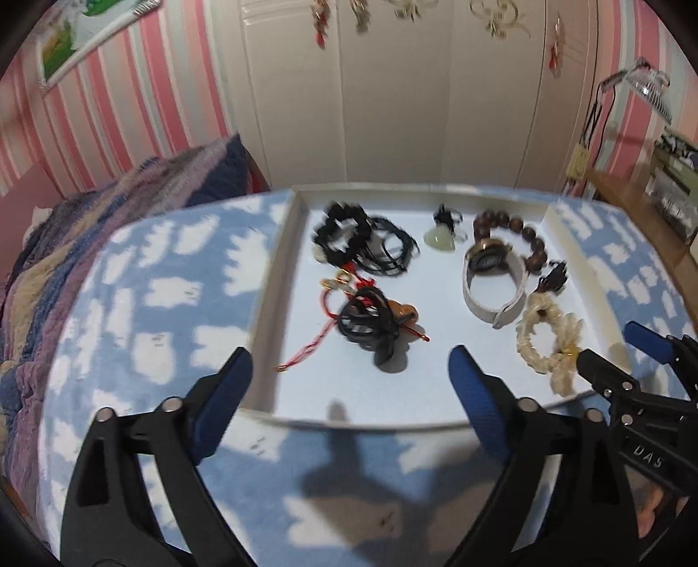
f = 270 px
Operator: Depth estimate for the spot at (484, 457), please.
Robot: 141 millimetres.
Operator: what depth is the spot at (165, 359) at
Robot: 191 millimetres.
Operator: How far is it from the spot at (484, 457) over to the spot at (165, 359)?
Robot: 269 millimetres.
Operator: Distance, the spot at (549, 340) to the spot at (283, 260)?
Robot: 259 millimetres.
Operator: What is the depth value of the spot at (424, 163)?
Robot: 1005 millimetres.
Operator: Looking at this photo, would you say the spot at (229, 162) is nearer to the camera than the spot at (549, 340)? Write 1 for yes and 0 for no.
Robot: 0
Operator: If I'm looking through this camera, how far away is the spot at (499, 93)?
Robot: 738 millimetres.
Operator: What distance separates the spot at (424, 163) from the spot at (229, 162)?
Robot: 769 millimetres.
